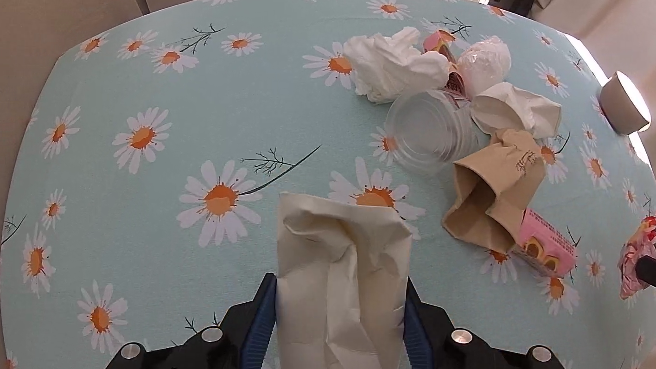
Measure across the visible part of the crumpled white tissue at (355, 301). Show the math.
True size ≈ 4.7 cm
Opposite edges: (277, 295), (405, 305)
Size in pixels = √((405 - 277)² + (305 - 295)²) = 128 px
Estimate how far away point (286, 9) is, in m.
0.26
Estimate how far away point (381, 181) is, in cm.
19.9
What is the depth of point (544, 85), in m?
0.27
